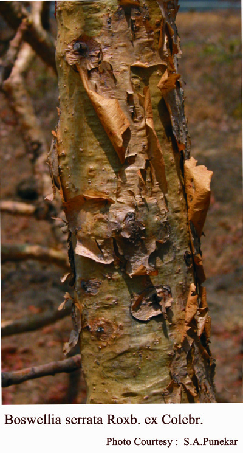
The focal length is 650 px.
**I'd like the real length of the curled bark flake near (99, 101), please. Report lengths in millimetres. Tell me briefly.**
Best guess, 155 millimetres.

